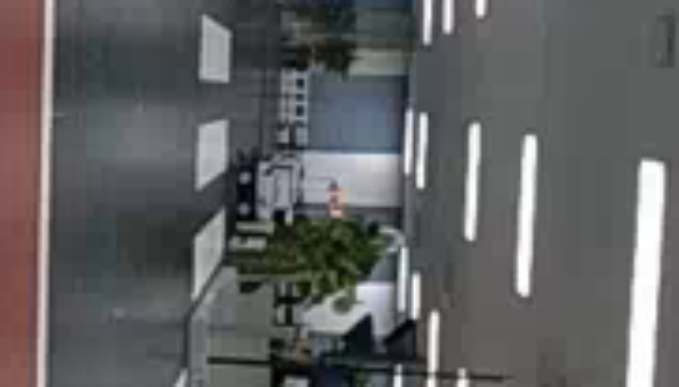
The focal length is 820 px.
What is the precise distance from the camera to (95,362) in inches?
156.97

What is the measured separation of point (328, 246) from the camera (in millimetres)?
9468

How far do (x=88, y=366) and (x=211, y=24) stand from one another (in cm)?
403.0

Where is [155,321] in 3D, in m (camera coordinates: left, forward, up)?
(1.210, 5.313, -0.828)

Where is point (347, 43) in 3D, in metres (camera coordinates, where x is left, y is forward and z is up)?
(-0.081, 11.402, 2.119)

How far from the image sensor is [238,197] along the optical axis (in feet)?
31.283

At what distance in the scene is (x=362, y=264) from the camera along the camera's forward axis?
945.8 cm

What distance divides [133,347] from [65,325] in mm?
1241

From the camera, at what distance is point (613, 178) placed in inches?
187.95

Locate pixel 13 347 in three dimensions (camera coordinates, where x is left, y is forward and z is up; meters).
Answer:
(1.229, 3.008, -0.578)

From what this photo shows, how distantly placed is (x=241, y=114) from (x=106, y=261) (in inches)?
220.46

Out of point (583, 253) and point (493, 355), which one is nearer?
point (583, 253)

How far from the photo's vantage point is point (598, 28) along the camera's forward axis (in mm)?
5114

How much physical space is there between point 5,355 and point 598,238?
348.4 cm

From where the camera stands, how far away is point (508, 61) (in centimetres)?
756.4

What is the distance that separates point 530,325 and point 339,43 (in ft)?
19.589

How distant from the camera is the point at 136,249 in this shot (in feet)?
15.613

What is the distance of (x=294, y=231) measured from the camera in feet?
31.186

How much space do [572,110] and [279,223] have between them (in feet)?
15.425
